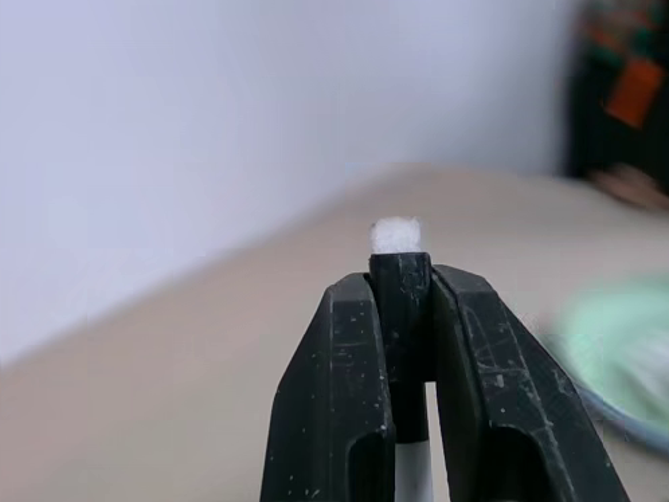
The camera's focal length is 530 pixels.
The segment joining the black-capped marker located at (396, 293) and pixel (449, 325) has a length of 1.4 cm.
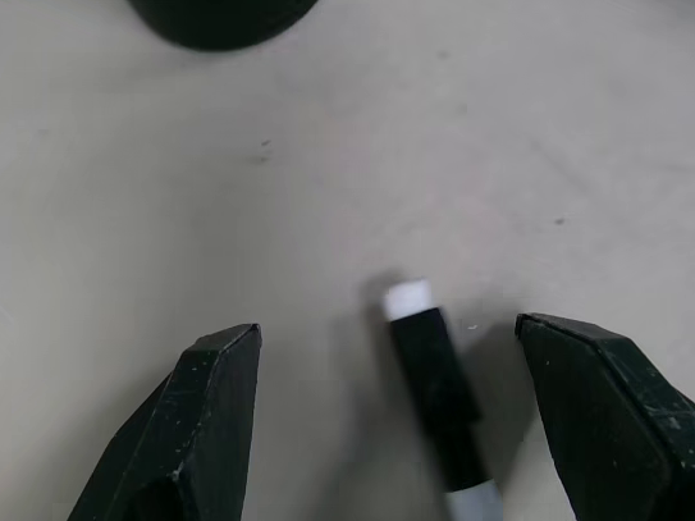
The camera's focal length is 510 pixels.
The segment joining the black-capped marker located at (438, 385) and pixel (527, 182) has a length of 5.6 cm.
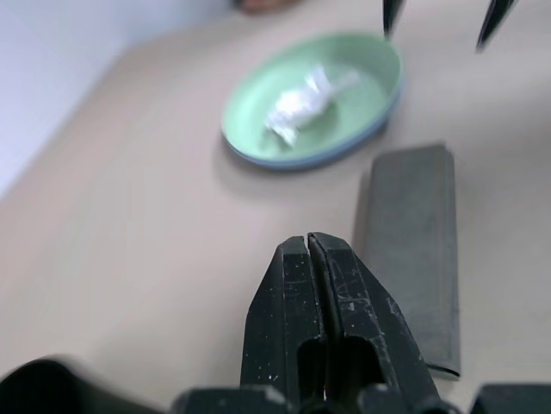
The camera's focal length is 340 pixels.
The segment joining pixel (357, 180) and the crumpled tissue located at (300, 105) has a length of 11.3 cm.
